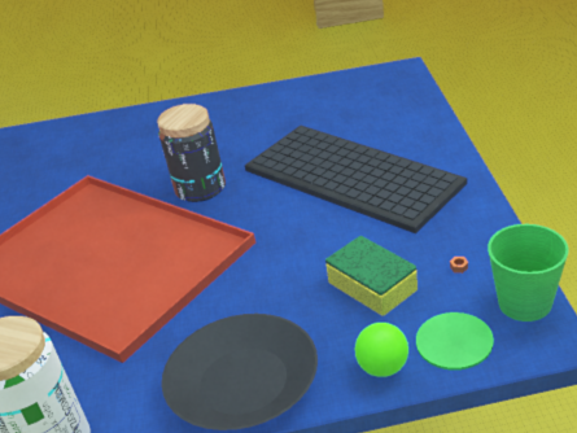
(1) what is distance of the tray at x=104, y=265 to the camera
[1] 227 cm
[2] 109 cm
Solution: 2
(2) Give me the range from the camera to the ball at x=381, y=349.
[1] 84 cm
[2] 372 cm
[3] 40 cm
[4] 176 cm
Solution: 1
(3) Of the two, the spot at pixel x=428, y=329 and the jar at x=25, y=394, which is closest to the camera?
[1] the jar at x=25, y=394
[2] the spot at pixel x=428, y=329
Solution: 1
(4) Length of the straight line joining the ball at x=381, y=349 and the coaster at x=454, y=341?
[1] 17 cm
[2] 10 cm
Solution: 2
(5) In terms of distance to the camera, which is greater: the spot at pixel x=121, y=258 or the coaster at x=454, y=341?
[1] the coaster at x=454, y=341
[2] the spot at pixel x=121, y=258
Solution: 2
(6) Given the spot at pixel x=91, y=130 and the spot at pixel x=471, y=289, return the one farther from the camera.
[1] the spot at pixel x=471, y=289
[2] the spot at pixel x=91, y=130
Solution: 2
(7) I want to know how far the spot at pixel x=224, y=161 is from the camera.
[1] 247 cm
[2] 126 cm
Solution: 2
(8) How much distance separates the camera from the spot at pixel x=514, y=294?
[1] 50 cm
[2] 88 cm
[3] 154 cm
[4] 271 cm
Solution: 2
